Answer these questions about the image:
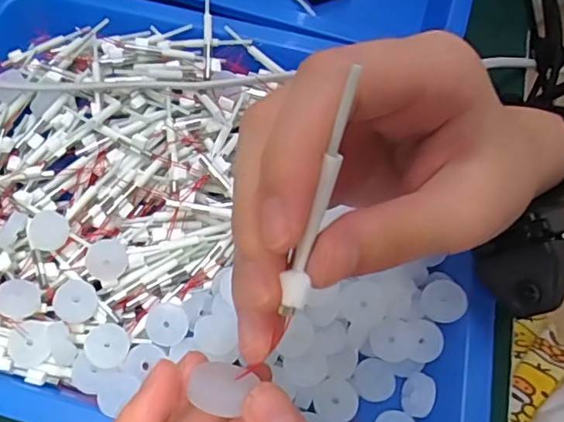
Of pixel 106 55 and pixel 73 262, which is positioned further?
pixel 106 55

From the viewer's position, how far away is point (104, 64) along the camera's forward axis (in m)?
0.334

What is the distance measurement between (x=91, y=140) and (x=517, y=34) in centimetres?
32.3

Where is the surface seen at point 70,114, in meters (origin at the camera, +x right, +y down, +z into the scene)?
(-0.124, -0.056, 0.309)

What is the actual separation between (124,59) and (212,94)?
0.062 metres

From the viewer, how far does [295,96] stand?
13.1cm

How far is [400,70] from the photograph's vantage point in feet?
0.451

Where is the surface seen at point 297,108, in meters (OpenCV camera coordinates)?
(0.003, -0.024, 0.130)

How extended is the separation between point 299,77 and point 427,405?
0.671 ft

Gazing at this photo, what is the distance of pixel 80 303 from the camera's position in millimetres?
259

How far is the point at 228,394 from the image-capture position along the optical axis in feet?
0.499

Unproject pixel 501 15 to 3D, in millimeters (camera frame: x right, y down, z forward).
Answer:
(159, -145, 436)

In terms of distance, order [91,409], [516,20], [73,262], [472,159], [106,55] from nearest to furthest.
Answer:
[472,159] → [91,409] → [73,262] → [106,55] → [516,20]

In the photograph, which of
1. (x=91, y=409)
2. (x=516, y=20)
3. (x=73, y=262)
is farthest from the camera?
(x=516, y=20)

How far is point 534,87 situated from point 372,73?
1.233 ft

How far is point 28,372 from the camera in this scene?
250 millimetres

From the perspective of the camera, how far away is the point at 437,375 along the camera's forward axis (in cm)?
28.4

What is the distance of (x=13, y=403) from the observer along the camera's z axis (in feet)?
0.774

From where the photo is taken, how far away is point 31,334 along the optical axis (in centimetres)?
25.3

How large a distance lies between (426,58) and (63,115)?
0.233 meters

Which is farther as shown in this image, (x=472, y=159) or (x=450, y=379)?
(x=450, y=379)

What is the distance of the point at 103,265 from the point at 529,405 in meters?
0.391
